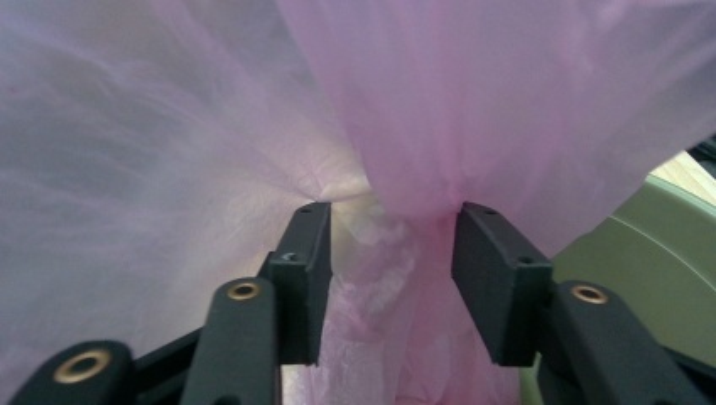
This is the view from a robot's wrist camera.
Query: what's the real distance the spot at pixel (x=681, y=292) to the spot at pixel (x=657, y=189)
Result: Straight line: 0.057 metres.
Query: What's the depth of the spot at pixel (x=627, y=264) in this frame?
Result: 0.213 metres.
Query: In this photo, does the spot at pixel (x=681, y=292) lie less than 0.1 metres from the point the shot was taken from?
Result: No
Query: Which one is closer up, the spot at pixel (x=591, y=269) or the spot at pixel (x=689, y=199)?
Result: The spot at pixel (x=689, y=199), by the look of it.
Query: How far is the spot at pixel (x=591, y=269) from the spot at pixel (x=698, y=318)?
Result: I get 0.054 metres.
